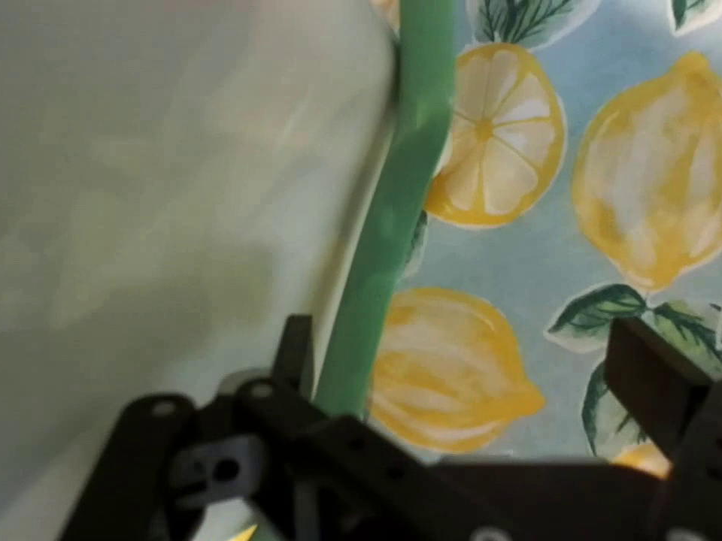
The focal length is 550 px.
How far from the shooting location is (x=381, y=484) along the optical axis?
3.23 inches

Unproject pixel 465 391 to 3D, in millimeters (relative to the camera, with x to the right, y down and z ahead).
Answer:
(44, 51, 232)

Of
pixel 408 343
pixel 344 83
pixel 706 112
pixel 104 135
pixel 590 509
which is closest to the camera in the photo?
pixel 590 509

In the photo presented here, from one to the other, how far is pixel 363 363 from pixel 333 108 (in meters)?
0.08

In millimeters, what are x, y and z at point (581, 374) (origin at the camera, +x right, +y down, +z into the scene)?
(85, 40, 212)

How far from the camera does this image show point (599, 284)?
8.38 inches

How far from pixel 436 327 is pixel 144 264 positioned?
138 millimetres

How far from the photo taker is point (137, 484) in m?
0.09

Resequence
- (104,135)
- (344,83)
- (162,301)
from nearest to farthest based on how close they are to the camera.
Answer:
(104,135), (162,301), (344,83)

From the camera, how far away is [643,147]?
211 millimetres

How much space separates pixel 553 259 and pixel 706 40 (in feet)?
0.32

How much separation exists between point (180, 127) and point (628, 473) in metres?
0.12

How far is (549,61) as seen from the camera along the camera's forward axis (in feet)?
0.76

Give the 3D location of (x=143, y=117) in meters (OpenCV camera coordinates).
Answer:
(-0.049, -0.035, 0.125)

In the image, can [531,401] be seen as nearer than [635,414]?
No

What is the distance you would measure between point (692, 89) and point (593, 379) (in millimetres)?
114

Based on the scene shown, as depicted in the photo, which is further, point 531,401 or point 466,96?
point 466,96

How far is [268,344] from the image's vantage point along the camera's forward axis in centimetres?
17.8

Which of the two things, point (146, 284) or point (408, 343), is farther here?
point (408, 343)

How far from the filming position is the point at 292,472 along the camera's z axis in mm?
97

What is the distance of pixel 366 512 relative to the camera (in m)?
0.08

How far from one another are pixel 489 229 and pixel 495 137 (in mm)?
40

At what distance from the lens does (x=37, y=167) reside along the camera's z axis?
4.38 inches
